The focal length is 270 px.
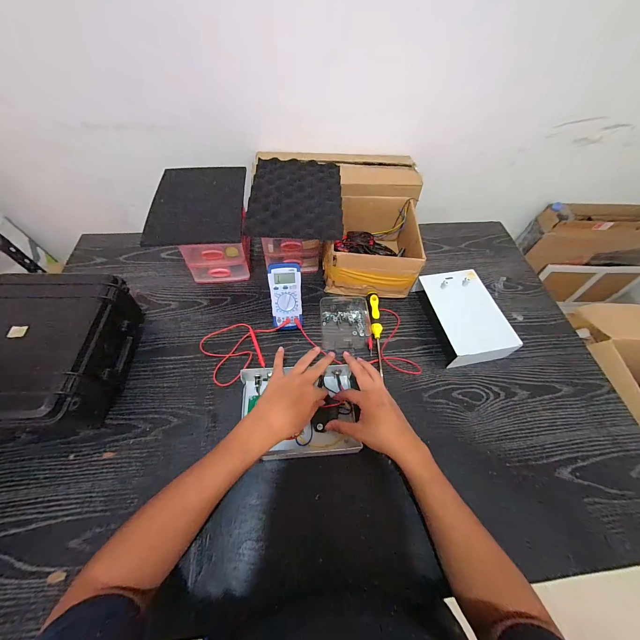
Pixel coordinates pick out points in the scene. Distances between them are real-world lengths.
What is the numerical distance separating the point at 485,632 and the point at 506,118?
2370mm

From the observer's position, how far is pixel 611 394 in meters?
0.560

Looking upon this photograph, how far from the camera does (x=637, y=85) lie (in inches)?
44.51

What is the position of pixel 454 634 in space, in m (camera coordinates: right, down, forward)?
(0.160, 0.373, 0.319)

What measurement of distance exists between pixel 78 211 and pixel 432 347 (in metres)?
1.616

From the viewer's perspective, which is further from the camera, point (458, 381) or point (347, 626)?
point (458, 381)

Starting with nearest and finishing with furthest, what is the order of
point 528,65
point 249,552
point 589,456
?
1. point 249,552
2. point 589,456
3. point 528,65

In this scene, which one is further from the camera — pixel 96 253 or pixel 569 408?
pixel 96 253

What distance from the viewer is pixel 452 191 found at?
2130 mm

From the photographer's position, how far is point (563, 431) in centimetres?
52.1

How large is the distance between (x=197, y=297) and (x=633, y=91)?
1.949m

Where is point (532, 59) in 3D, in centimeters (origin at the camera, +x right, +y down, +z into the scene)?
(114.6, -141.0, 145.5)

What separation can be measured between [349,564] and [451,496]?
0.589 feet

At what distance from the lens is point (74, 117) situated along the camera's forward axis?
43.03 inches

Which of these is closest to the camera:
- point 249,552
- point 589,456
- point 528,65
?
point 249,552

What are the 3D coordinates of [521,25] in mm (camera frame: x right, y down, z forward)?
(1068, -1563, 1428)

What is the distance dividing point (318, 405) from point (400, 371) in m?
0.196

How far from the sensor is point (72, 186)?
1201 millimetres

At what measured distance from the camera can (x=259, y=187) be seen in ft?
1.936

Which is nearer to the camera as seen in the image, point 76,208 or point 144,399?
point 144,399

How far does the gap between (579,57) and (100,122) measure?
2211 mm

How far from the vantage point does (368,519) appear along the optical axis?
0.424 m

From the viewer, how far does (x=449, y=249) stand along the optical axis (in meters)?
0.757
